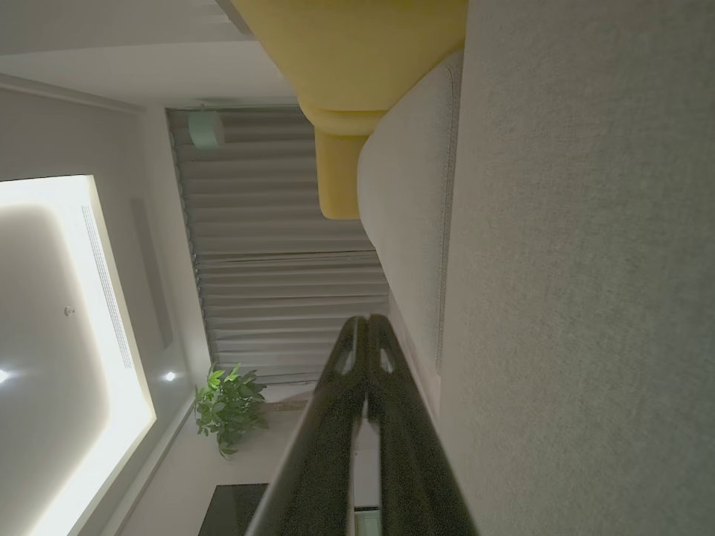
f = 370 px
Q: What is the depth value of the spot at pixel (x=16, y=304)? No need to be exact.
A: 2.21 m.
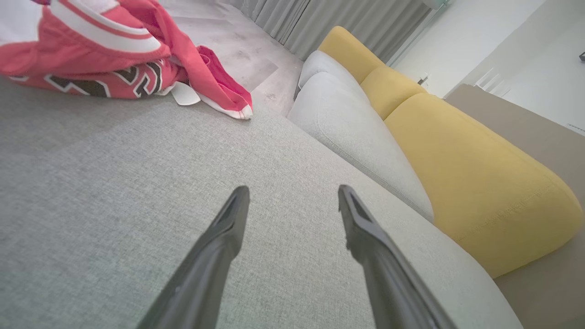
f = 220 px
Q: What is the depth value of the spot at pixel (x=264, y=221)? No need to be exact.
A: 0.21 m.
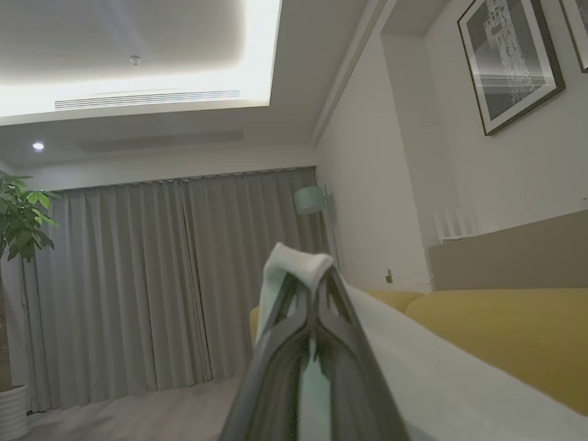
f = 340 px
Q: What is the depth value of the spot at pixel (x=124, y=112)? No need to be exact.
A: 2.90 m.
